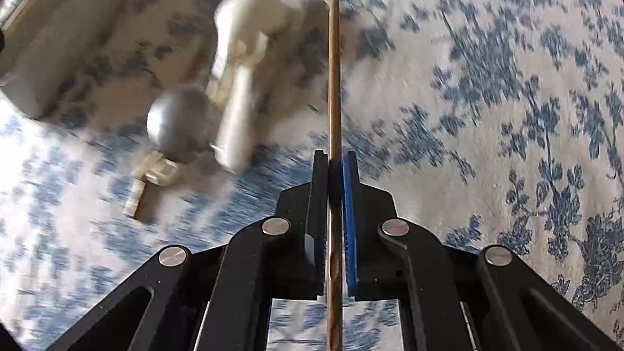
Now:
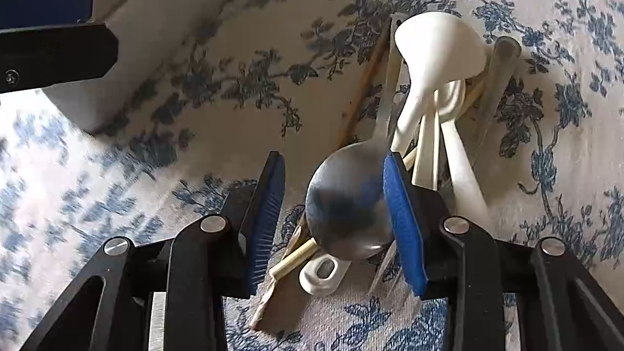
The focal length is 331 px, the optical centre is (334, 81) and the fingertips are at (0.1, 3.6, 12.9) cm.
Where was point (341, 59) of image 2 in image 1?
[189, 37]
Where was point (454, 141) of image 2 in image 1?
[241, 76]
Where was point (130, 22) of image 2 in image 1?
[49, 38]
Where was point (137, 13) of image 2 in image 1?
[54, 31]
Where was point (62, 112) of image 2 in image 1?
[16, 110]
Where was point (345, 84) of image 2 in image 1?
[189, 53]
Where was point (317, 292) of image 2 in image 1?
[160, 185]
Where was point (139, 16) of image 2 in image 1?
[56, 33]
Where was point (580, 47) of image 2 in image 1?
out of view
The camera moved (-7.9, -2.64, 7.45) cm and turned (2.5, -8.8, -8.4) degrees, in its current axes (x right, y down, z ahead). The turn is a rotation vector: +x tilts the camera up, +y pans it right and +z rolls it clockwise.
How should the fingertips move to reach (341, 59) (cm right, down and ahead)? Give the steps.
In image 1: (189, 37)
Lens distortion: too large to triangulate
Depth by eye ~ 19.8 cm
Right of the camera = (x - centre x) * depth / focal length = (341 - 334) * 19.8 / 331 = 0.4 cm
Down from the camera = (y - centre y) * depth / focal length = (59 - 81) * 19.8 / 331 = -1.3 cm
Offset = (right, down, depth) - fingertips = (0.4, -1.3, 19.8) - (0.1, 3.6, 12.9) = (0.3, -4.9, 6.9) cm
Between the fingers? no
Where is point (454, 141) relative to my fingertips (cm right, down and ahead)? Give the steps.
In image 1: (241, 76)
Lens distortion: small
Without the rotation = (241, 76) rotated by (-2.5, 8.8, 8.4) degrees = (294, 81)
Parallax in x = 294 - 454 = -160 px
Pixels from centre = 294 - 334 = -40 px
Depth = (focal length * move right - pixels from centre * move ahead) / parallax = (331 * (-7.9) - (-40) * 7.45) / (-160) = (-2614.9 - (-298)) / (-160) = -2316.9 / (-160) = 14.5 cm
Right of the camera ~ 5.6 cm
Down from the camera ~ 2.8 cm
Offset = (right, down, depth) - fingertips = (5.6, 2.8, 14.5) - (0.1, 3.6, 12.9) = (5.5, -0.8, 1.6) cm
Between the fingers? no
